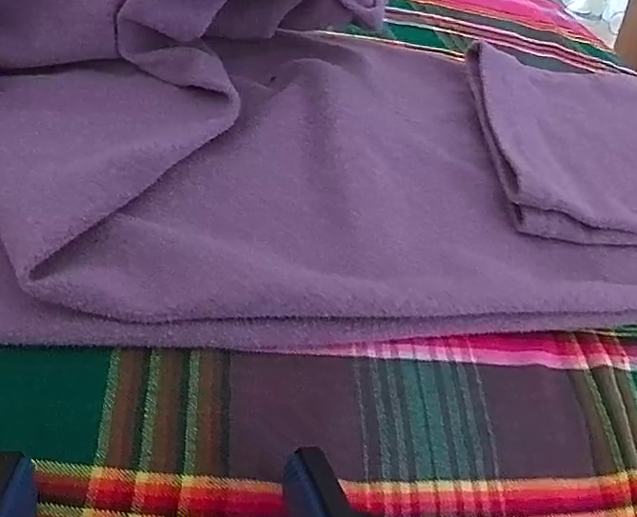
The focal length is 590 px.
**Question:** distance camera point (308, 242)
Round it.
**Answer:** 6 inches

**Question:** distance camera point (585, 493)
Round it.
**Answer:** 5 inches

**Question:** distance camera point (145, 26)
Round it.
**Answer:** 8 inches

**Question:** distance camera point (90, 478)
Round it.
**Answer:** 4 inches

**Question:** distance camera point (35, 159)
Round it.
**Answer:** 6 inches

**Question:** distance camera point (309, 377)
Round it.
**Answer:** 6 inches

**Question:** What's the distance from my viewpoint to point (496, 228)? Round it.
**Answer:** 7 inches

